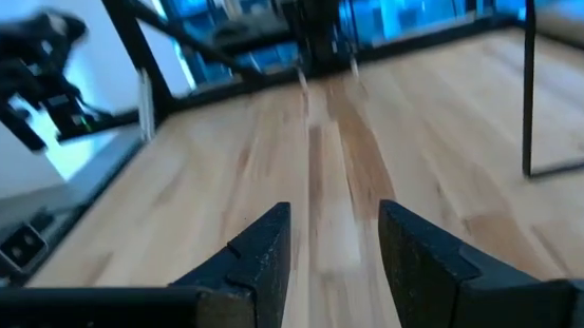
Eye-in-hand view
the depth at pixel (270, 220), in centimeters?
~8.8 centimeters
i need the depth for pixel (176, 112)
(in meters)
~0.762 meters
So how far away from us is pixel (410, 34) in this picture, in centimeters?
~72.7 centimeters
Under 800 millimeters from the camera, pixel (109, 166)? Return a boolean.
true
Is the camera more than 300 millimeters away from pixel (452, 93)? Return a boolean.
true
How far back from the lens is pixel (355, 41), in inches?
~27.5 inches
